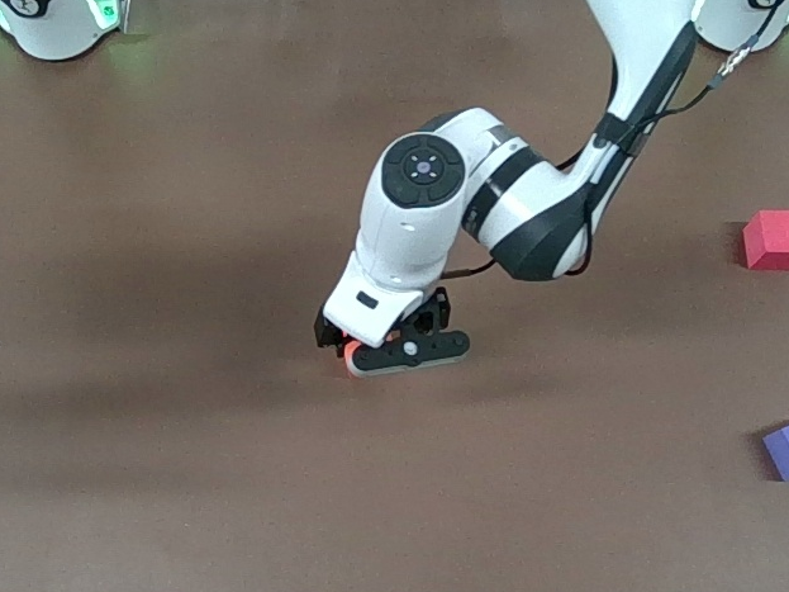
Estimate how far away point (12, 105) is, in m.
1.272
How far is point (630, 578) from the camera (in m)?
1.010
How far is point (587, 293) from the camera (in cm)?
114.4
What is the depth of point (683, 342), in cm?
111.6
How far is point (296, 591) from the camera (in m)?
1.013
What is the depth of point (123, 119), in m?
1.249
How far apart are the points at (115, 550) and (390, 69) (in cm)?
77.7
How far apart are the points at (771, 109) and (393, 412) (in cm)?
72.6
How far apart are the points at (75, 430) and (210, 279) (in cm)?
26.6
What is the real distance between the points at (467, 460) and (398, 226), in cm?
46.6
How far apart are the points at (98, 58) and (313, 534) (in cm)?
79.7
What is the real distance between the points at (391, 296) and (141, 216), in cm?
56.5
